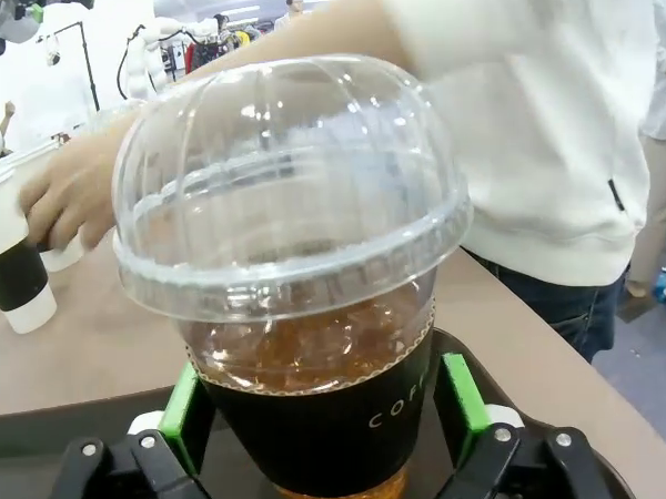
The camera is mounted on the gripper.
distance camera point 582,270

13.8 inches

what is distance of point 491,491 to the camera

2.8 inches

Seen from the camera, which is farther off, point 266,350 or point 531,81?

point 531,81

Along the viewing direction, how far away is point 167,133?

3.3 inches

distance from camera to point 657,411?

37.4 inches

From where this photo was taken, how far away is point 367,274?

2.9 inches

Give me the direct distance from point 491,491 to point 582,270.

14.0 inches

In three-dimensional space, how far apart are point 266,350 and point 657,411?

59.1 inches

